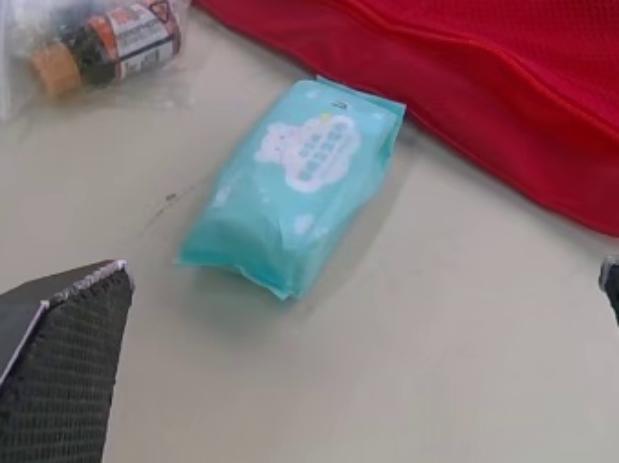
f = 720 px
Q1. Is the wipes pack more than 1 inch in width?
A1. yes

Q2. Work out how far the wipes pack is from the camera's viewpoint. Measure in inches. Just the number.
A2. 10.0

